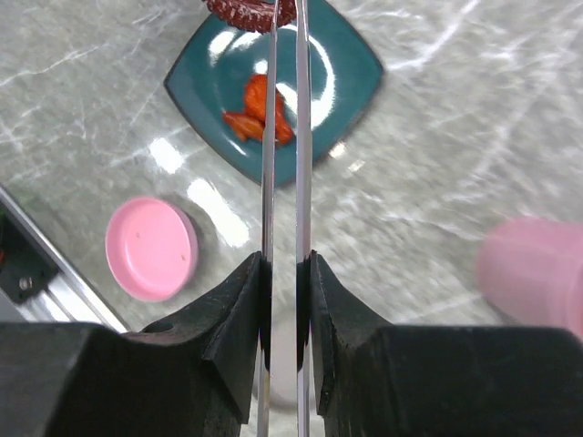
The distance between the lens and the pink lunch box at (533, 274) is 0.27 meters.
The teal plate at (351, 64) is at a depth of 0.36 meters.
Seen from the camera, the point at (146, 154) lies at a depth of 0.41 meters.
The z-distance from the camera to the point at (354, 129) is 0.38 meters.
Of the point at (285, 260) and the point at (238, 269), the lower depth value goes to the point at (238, 269).
